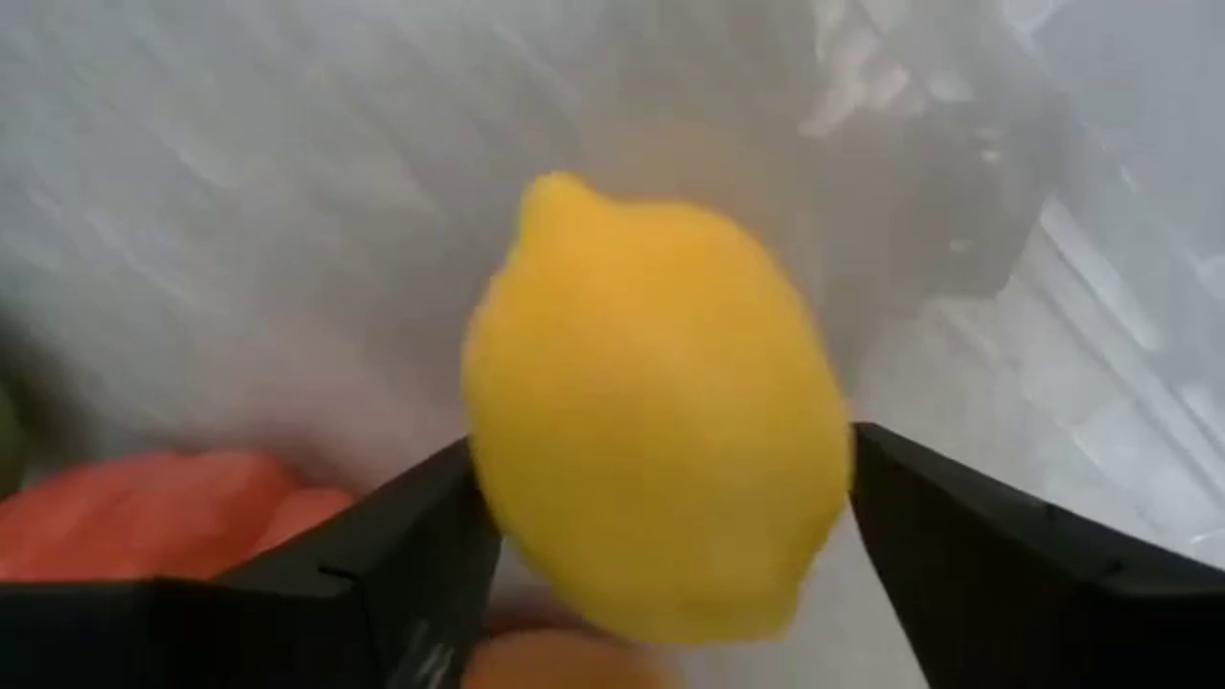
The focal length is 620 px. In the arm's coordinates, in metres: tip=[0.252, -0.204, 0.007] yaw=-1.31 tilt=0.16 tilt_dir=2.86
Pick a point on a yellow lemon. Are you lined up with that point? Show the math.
Yellow lemon: at (659, 414)
Spot straight below the gripper: (678, 452)
Offset right in the image ≈ -0.003 m
Offset up in the image ≈ 0.019 m
Image right, in the arm's axes = (cos(yaw), sin(yaw)) = (cos(-1.31), sin(-1.31)) = (0.258, -0.966)
Image up, in the arm's axes = (-sin(yaw), cos(yaw)) = (0.966, 0.258)
Move = offset right * image right + offset up * image up = -0.003 * (0.258, -0.966) + 0.019 * (0.966, 0.258) = (0.018, 0.008) m
New position = tip + move = (0.252, -0.204) + (0.018, 0.008) = (0.270, -0.196) m
Length of the move = sqrt(0.018^2 + 0.008^2) = 0.01970 m
Lined up (within 0.02 m)? 0.01970 < 0.02, so yes
